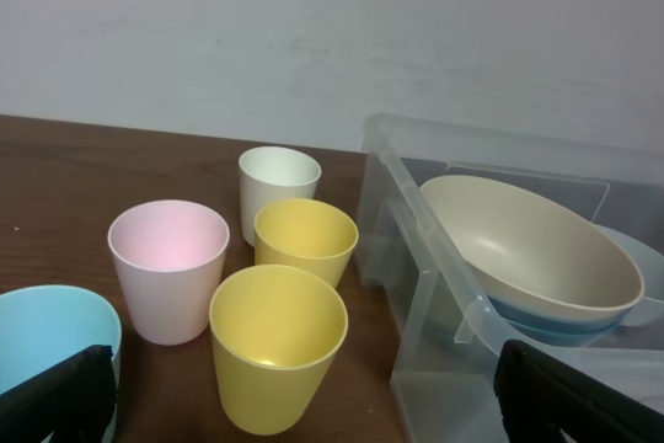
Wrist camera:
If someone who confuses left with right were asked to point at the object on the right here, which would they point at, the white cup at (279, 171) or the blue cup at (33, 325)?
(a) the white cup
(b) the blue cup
(b)
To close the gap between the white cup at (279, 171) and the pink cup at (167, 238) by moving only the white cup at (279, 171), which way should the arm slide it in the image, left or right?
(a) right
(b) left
(b)
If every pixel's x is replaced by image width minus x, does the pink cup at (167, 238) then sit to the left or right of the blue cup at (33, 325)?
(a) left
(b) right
(a)
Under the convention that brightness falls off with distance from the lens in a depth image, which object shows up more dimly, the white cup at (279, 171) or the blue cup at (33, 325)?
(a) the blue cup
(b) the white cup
(b)
